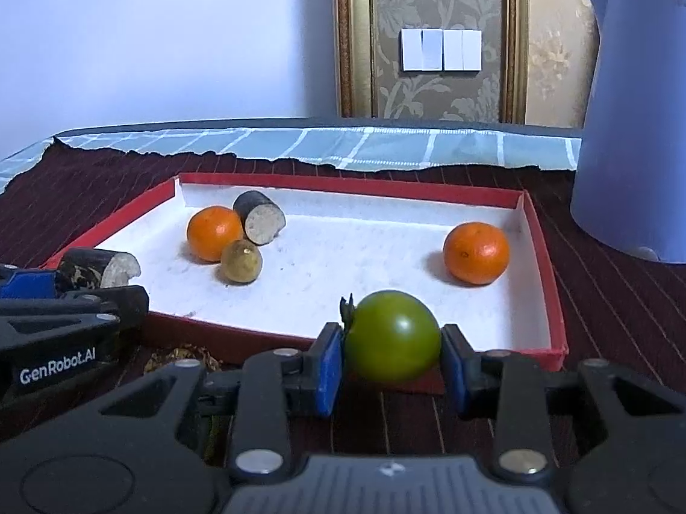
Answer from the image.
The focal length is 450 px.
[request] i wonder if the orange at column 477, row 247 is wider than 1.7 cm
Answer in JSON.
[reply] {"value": true}
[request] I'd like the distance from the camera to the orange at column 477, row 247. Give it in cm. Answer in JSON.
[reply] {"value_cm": 27.7}
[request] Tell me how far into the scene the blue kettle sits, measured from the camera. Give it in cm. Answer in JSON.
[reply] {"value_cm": 29.0}
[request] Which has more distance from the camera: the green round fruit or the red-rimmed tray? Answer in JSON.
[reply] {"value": "red-rimmed tray"}
